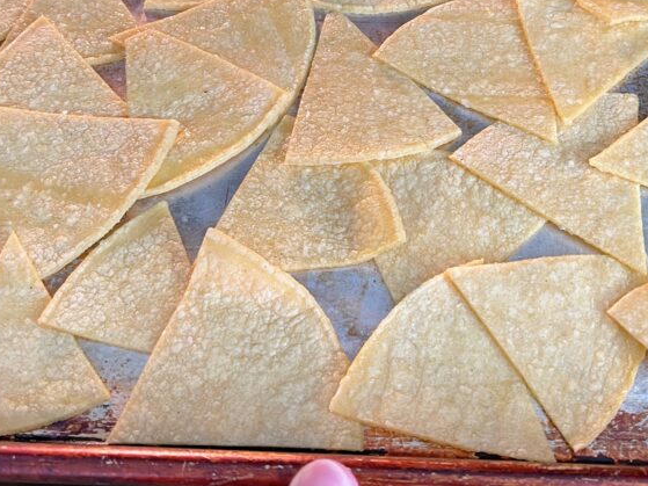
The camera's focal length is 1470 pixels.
(1) The tortilla chip seen at column 240, row 362 — how wide is it in reality? Tell me briefly.
Solution: 6.9cm or so.
(2) How far from the camera would you say the tortilla chip seen at column 240, row 362 is? Tell me briefly.
Solution: It's roughly 40.9cm from the lens.
